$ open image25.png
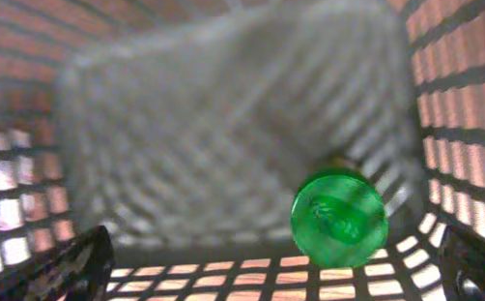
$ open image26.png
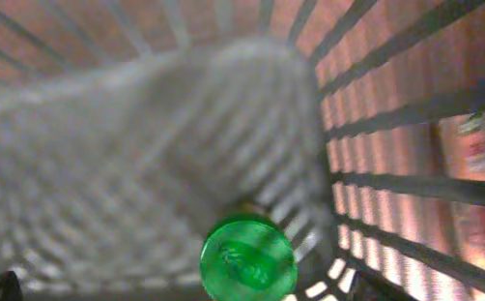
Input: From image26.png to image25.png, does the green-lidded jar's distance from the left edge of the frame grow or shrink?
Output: grow
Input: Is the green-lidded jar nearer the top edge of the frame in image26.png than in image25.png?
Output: no
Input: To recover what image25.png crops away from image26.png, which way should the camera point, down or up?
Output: up
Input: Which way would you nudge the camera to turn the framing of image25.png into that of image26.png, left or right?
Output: right
